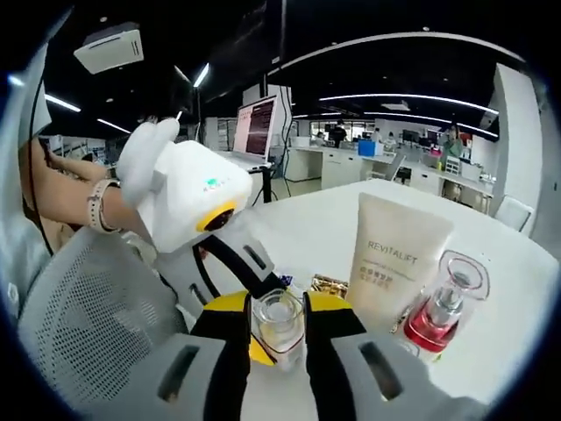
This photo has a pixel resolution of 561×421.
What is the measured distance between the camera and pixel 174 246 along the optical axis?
9.8 cm

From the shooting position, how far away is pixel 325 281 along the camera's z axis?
0.923 feet

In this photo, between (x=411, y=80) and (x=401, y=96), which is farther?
(x=401, y=96)

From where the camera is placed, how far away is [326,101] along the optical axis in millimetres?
4605

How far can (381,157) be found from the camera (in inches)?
98.31

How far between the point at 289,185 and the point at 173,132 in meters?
3.426

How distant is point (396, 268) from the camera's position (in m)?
0.086

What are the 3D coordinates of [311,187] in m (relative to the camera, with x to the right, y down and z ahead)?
(0.614, -0.428, 3.353)

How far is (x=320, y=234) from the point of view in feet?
1.395

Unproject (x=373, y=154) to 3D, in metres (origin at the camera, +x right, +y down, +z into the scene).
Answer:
(1.486, -0.866, 2.511)

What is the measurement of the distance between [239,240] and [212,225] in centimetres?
5.9

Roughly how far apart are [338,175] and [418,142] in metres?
3.123

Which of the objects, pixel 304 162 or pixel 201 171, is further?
pixel 304 162

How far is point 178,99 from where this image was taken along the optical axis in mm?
1205

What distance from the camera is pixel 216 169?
0.314 feet

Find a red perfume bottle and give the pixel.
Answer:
(443, 317)

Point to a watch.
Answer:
[96,218]

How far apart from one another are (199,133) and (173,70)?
59.7 cm

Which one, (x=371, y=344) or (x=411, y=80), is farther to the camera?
(x=411, y=80)
